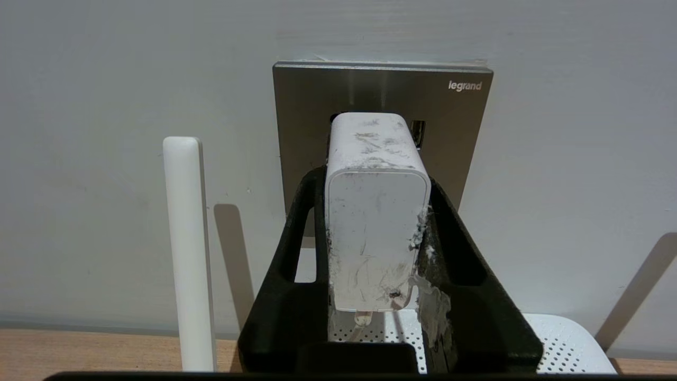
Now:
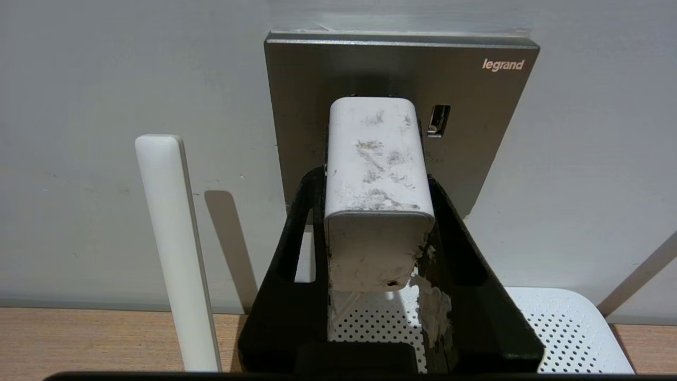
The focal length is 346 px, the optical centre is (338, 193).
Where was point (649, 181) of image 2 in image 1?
[614, 197]
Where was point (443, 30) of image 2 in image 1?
[416, 61]
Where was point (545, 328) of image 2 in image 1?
hidden
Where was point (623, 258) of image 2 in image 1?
[608, 280]
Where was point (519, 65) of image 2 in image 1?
[478, 86]
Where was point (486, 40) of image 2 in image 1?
[451, 67]
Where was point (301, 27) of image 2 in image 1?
[303, 58]
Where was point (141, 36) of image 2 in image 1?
[176, 65]
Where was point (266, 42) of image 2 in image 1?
[275, 67]
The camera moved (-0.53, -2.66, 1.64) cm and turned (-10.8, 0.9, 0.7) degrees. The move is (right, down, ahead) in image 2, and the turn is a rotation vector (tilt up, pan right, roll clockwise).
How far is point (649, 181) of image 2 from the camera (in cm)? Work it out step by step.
In image 1: (614, 197)
Lens distortion: small
With the camera's turn undone = (614, 197) rotated by (10.8, -0.9, -0.7) degrees = (609, 128)
Disparity in y = 128 - 181 = -53 px
Pixels from centre = 128 - 193 = -65 px
Depth = (focal length * move down - pixels from centre * move ahead) / disparity = (346 * (-2.66) - (-65) * 1.64) / (-53) = (-920.36 - (-106.6)) / (-53) = -813.76 / (-53) = 15.4 cm
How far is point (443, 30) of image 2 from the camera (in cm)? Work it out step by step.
In image 1: (416, 61)
Lens distortion: small
With the camera's turn undone = (416, 61) rotated by (10.8, -0.9, -0.7) degrees = (415, -21)
Disparity in y = -21 - 30 = -51 px
Pixels from centre = -21 - 193 = -214 px
Depth = (focal length * move down - pixels from centre * move ahead) / disparity = (346 * (-2.66) - (-214) * 1.64) / (-51) = (-920.36 - (-350.96)) / (-51) = -569.4 / (-51) = 11.2 cm
